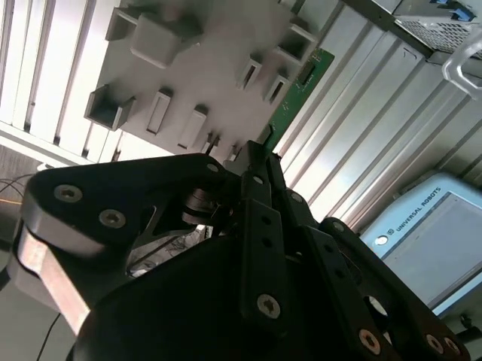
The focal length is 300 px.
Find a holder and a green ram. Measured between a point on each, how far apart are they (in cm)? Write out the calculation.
Holder: pixel (196, 68), depth ≈ 34.6 cm
Green ram: pixel (297, 90), depth ≈ 16.0 cm
Difference in the image plane ≈ 11.5 cm
Depth difference = 34.6 - 16.0 = 18.6 cm
Straight-line distance = √(difference in the image plane² + depth difference²) = √(11.5² + 18.6²) = 21.9 cm
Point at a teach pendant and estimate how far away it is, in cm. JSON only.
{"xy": [429, 233], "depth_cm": 43.0}
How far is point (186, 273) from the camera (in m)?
0.073
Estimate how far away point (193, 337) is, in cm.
6.0
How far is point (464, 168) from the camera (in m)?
0.407
